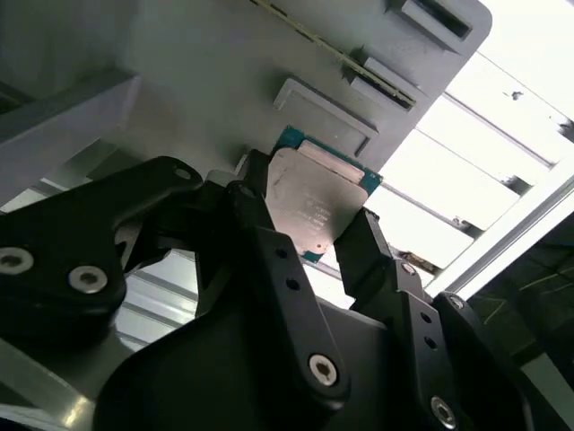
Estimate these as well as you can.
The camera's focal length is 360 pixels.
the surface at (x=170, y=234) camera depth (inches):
4.1
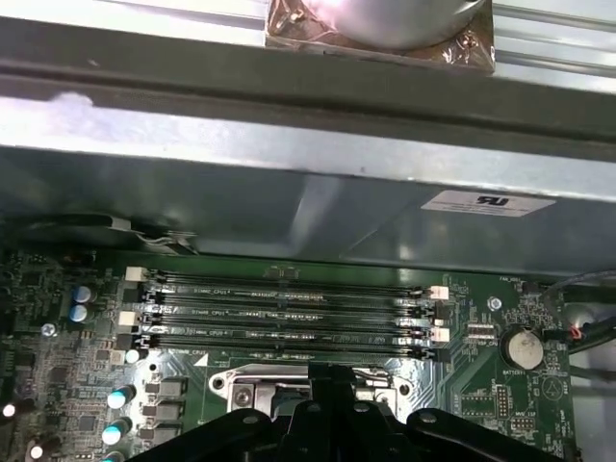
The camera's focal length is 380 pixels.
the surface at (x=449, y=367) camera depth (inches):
8.0
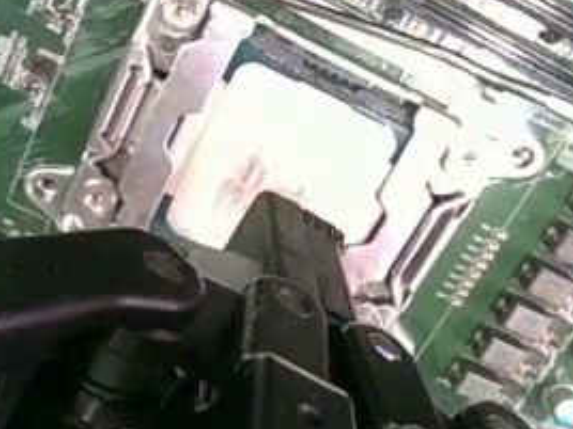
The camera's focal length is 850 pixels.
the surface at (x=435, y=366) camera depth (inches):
8.6
